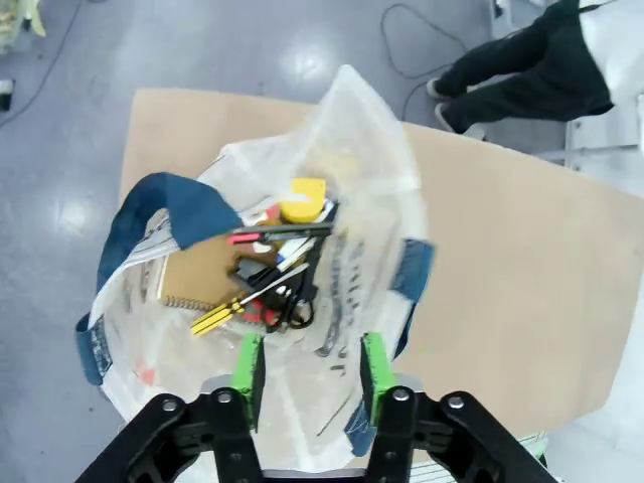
- What's the distance from my viewpoint to the surface at x=438, y=89 (cm)?
- 137.8 centimetres
- Relative to the surface at x=70, y=283, how far back does the surface at x=457, y=31 sit (cm)?
- 22.3 centimetres
- Length of the straight line joining the surface at x=70, y=283 and the surface at x=500, y=301 (cm)?
- 150.1 centimetres
- What's the range from the camera to the surface at x=500, y=301 (cm)?
- 59.8 centimetres
